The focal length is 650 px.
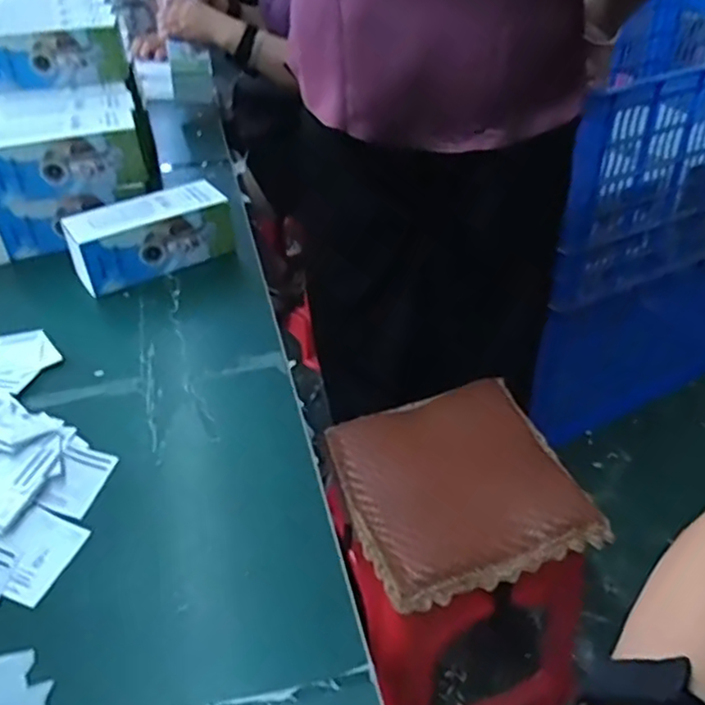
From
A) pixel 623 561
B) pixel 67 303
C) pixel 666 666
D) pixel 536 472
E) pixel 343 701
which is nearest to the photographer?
pixel 666 666

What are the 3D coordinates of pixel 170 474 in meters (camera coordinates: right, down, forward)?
(-0.152, 0.102, 0.543)

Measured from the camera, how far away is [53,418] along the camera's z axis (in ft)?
1.938

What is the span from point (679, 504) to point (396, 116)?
1104mm

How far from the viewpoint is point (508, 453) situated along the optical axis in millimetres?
874

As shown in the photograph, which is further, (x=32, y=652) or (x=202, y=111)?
(x=202, y=111)

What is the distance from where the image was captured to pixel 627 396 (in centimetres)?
154.4

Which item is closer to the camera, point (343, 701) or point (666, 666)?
point (666, 666)

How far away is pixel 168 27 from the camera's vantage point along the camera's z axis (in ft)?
4.052

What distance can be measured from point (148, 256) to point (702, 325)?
54.80 inches

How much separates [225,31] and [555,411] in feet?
3.524

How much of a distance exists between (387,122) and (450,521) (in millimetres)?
491

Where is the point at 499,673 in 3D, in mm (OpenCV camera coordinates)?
(255, 555, 1125)

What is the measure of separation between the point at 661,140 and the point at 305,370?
3.227 ft

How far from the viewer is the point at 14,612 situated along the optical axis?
44.4 centimetres

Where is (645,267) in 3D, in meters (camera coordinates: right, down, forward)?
(0.572, -0.166, 1.268)

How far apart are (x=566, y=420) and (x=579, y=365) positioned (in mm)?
132

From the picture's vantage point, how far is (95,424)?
587 mm

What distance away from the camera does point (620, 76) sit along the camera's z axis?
5.697ft

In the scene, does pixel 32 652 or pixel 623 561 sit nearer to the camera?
pixel 32 652

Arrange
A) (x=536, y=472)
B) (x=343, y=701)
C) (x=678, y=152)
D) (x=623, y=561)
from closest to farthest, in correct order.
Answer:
(x=343, y=701), (x=536, y=472), (x=678, y=152), (x=623, y=561)

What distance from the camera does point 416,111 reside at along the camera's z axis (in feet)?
2.482

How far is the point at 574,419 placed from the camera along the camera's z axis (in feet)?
4.972
